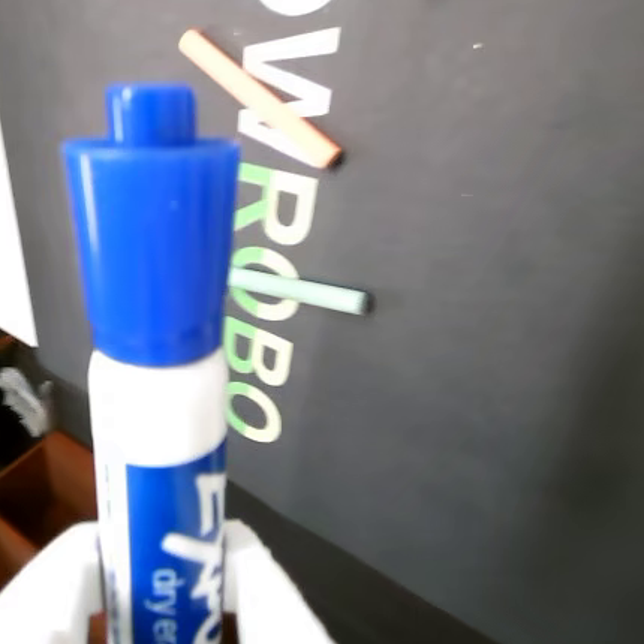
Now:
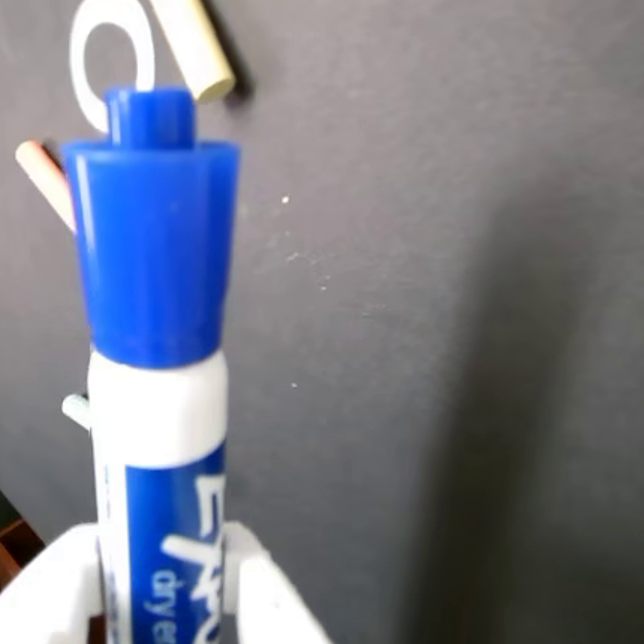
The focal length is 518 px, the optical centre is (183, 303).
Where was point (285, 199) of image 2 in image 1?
[481, 43]
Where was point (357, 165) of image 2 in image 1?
[551, 10]
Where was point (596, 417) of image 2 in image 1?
out of view
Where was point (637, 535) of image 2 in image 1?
out of view
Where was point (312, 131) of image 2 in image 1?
out of view
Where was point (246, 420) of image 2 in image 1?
[413, 237]
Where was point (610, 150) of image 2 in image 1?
out of view
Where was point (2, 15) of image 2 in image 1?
out of view
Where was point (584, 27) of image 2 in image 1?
out of view
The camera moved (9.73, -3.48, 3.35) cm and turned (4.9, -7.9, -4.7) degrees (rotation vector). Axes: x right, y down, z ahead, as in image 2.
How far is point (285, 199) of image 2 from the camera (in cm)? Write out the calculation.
Same point in image 1: (481, 43)
Lens distortion: small
With the camera's turn undone = (481, 43) rotated by (-4.9, 7.9, 4.7) degrees = (591, 104)
Shift in x = 591 - 285 = 306 px
Pixels from centre = 591 - 183 = 408 px
Depth = (focal length · move right - pixels from centre · move ahead) / shift = (518 · 9.73 - 408 · 3.35) / 306 = (5040.14 - 1366.8) / 306 = 3673.34 / 306 = 12.0 cm
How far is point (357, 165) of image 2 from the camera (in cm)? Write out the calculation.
Same point in image 1: (551, 10)
Lens distortion: small
With the camera's turn undone = (551, 10) rotated by (-4.9, 7.9, 4.7) degrees = (675, 71)
Shift in x = 675 - 357 = 318 px
Pixels from centre = 675 - 183 = 492 px
Depth = (focal length · move right - pixels from centre · move ahead) / shift = (518 · 9.73 - 492 · 3.35) / 318 = (5040.14 - 1648.2) / 318 = 3391.94 / 318 = 10.7 cm
